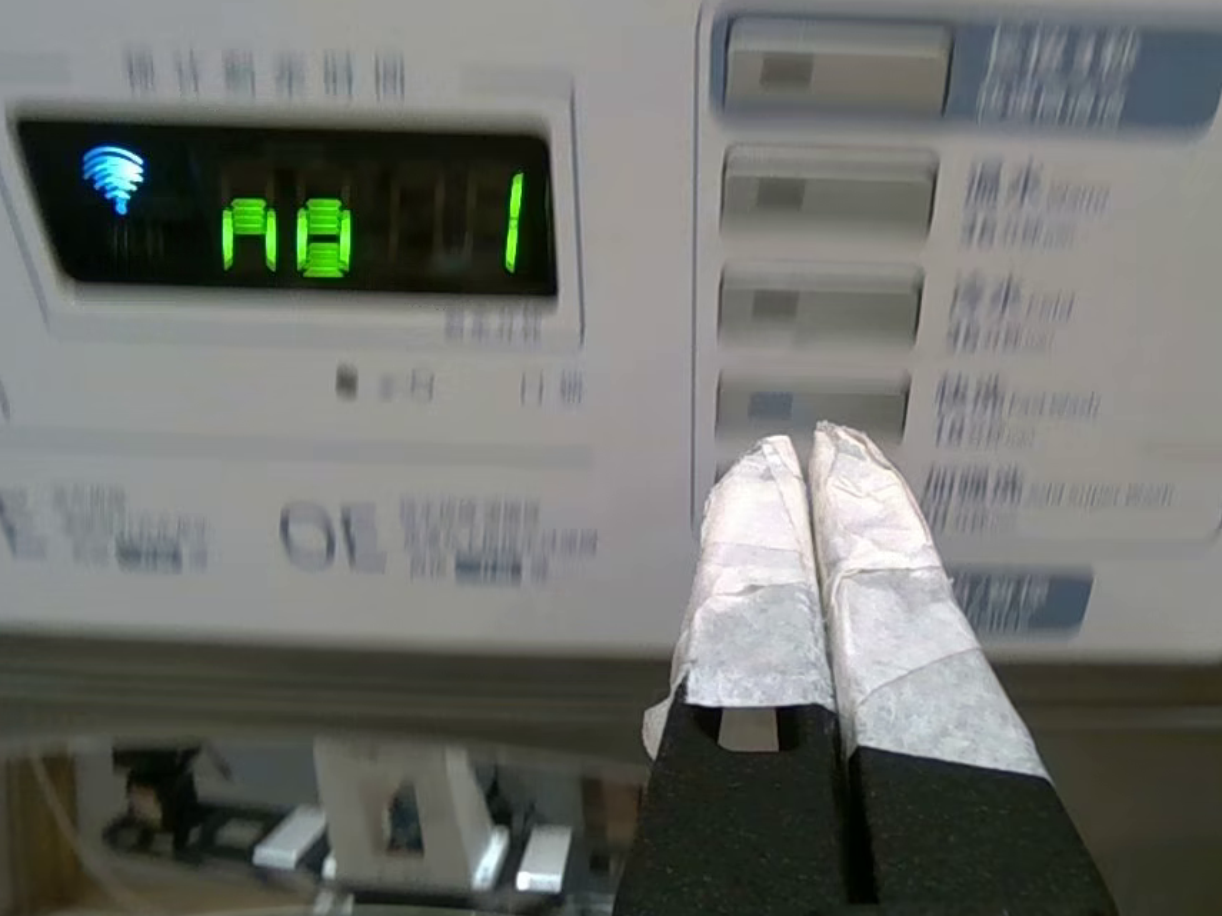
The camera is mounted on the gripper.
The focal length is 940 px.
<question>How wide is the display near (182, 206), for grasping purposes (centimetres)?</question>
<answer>The display near (182, 206) has a width of 2.3 centimetres.</answer>
